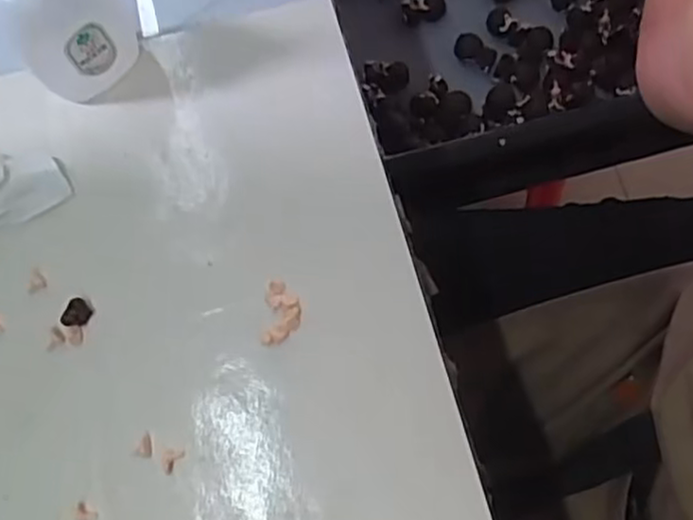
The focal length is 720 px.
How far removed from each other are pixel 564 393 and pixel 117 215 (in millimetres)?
293

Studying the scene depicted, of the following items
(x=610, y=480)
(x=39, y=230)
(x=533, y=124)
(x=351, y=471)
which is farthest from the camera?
(x=533, y=124)

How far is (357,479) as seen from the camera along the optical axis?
27.2 centimetres

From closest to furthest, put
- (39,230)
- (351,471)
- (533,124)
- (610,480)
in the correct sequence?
(351,471) → (39,230) → (610,480) → (533,124)

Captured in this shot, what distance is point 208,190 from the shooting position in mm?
306

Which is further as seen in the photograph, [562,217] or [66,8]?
[562,217]

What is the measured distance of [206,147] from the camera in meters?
0.312

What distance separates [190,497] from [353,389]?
70 mm

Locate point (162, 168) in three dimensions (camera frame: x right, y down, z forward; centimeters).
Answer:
(-7.6, -3.9, 31.1)

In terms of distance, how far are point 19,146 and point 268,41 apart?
4.49 inches

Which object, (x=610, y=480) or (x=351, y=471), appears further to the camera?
(x=610, y=480)

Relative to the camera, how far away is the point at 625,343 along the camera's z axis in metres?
0.430

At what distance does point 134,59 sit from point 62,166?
0.057 metres

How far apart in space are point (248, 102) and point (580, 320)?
0.248m

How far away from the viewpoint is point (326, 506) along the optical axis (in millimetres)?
270

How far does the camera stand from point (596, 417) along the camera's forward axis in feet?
1.430

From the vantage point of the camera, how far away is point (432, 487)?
270mm

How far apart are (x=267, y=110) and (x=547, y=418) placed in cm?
27.6

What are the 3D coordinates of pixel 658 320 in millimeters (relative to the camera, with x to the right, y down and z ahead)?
(190, 37, 423)

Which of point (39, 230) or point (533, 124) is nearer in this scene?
point (39, 230)

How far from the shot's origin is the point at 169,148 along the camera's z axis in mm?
314

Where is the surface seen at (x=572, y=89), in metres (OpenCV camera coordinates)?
(0.197, -0.149, 0.606)

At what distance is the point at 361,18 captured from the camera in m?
0.652
